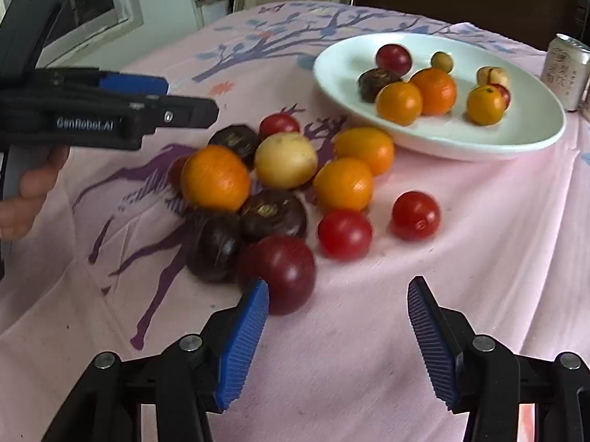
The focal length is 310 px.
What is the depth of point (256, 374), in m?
0.131
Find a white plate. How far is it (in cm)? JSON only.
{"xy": [532, 124], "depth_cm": 25.4}
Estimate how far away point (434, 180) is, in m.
0.219
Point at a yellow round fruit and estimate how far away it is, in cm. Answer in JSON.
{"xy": [285, 163], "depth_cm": 19.5}
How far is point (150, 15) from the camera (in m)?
0.975
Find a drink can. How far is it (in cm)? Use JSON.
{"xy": [568, 62], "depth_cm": 26.4}
